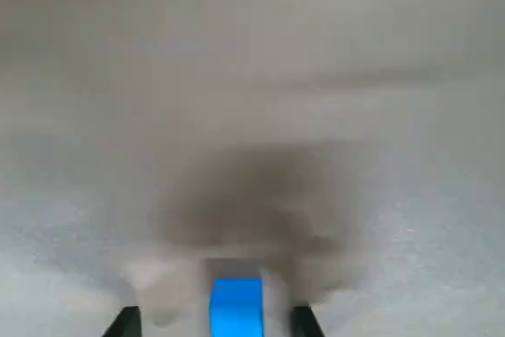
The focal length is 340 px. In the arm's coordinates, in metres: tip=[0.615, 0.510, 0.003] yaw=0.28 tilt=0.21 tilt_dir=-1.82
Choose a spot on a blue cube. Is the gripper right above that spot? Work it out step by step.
Blue cube: pixel (238, 322)
Where the gripper would land: (219, 314)
Error right in the image ~ 0.012 m
Error up in the image ~ 0.019 m, ignoring height (the point only appears below the landing spot because of the viewpoint)
Image right, in the arm's axes = (cos(yaw), sin(yaw)) = (cos(0.28), sin(0.28)) = (0.961, 0.276)
Image up, in the arm's axes = (-sin(yaw), cos(yaw)) = (-0.276, 0.961)
Move = error right * image right + error up * image up = 0.012 * (0.961, 0.276) + 0.019 * (-0.276, 0.961) = (0.006, 0.022) m
New position = tip + move = (0.615, 0.510) + (0.006, 0.022) = (0.621, 0.532) m
Length of the move = sqrt(0.006**2 + 0.022**2) = 0.023 m
Lined up (within 0.02 m)? 0.023 >= 0.02, so no
